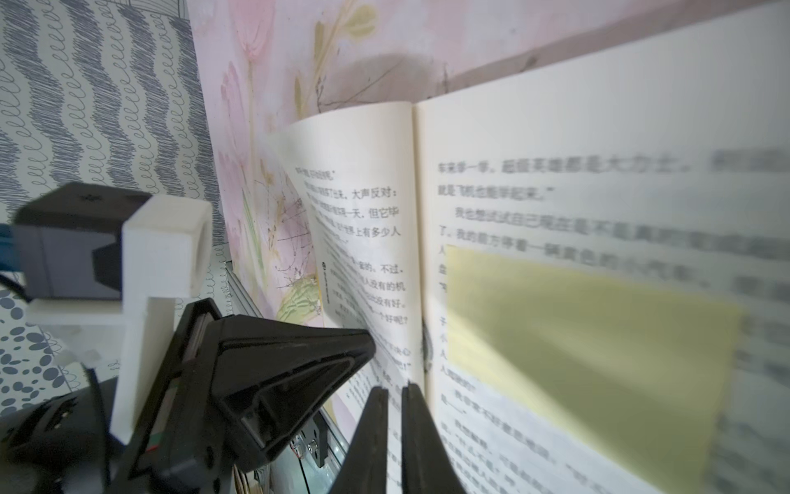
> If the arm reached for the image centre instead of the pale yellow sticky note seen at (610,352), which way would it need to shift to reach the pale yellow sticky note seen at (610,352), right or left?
right
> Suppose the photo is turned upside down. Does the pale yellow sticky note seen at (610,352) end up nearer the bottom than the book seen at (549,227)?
no
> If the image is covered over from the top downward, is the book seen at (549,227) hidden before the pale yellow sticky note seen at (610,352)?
yes
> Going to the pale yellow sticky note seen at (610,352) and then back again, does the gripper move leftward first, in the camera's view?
no
